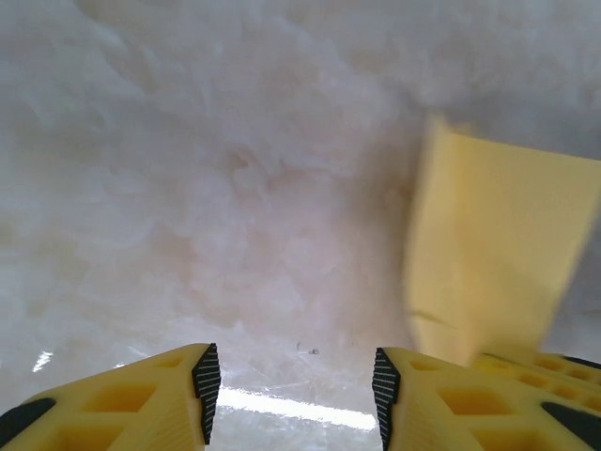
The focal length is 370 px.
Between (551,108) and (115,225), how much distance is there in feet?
0.86

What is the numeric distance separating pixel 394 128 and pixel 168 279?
0.14 m

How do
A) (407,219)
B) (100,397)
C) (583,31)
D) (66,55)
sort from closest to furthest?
1. (100,397)
2. (66,55)
3. (407,219)
4. (583,31)

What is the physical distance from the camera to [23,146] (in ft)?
0.54

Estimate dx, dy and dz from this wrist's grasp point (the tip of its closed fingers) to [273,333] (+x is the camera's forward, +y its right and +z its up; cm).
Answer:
(10.3, -1.2, -2.1)

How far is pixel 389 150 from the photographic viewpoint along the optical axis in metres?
0.20

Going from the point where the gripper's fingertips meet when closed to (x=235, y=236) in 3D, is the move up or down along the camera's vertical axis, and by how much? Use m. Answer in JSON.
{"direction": "up", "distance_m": 0.030}

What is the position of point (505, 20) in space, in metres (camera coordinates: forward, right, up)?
(0.218, 0.126, 0.124)

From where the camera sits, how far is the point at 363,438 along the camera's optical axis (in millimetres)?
213

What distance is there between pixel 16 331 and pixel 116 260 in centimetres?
5.4

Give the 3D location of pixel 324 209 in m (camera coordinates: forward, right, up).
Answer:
(0.199, 0.016, 0.011)

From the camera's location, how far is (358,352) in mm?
208

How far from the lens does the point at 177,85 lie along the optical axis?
0.583ft

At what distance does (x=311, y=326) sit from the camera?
20.1 centimetres

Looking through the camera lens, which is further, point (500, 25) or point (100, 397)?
point (500, 25)

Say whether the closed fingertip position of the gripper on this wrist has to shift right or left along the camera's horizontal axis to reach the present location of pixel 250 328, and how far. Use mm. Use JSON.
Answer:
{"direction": "left", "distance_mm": 24}

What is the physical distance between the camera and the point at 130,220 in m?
0.18

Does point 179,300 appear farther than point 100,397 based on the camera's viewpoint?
Yes

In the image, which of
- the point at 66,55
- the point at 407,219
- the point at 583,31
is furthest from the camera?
the point at 583,31

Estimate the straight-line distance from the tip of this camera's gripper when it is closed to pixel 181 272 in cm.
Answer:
10.7

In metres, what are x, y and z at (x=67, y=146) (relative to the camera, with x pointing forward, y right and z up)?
(0.168, -0.104, 0.038)

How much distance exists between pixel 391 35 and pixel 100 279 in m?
0.20

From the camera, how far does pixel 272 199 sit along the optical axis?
192mm

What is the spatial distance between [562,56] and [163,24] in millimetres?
236

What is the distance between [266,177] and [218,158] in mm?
26

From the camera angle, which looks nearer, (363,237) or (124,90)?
(124,90)

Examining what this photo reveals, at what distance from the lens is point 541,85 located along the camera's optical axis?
226 mm
